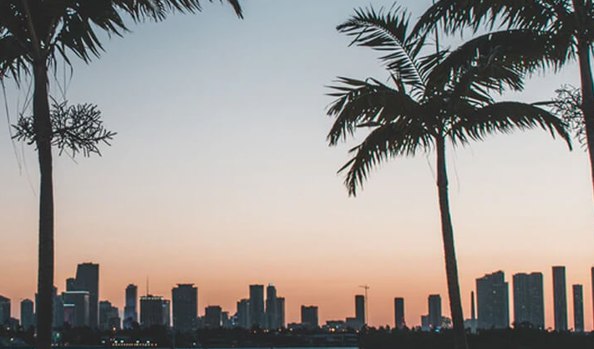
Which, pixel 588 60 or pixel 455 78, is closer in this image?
pixel 588 60

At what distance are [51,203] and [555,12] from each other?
7343mm

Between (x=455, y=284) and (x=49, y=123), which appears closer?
(x=49, y=123)

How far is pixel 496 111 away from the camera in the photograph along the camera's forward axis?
16092 mm

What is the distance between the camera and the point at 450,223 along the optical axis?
54.9 ft

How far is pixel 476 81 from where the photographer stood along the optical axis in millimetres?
16296

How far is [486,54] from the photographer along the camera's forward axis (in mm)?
15466

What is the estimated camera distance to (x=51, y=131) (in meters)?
10.2

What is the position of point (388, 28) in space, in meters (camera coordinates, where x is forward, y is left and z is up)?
(17.29, -1.52, 2.44)

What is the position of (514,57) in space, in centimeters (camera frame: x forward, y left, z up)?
(1430, -295, 160)

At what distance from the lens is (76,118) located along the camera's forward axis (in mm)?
10341

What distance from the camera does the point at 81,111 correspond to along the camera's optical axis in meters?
10.3

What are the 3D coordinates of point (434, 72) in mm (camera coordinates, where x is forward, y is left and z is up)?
(16644, -2191, 1641)

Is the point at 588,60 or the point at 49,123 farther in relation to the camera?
the point at 588,60

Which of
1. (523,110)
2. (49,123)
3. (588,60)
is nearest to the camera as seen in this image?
(49,123)

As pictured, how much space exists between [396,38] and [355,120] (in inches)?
67.3

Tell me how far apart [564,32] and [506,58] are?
3.52ft

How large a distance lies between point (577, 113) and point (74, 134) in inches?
259

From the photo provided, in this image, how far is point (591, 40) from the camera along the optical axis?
1333 cm

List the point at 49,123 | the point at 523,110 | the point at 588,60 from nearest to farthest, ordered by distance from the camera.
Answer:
the point at 49,123
the point at 588,60
the point at 523,110

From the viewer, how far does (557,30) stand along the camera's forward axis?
1379 cm

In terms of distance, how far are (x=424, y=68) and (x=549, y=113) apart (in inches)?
91.6

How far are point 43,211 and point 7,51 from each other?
178 cm
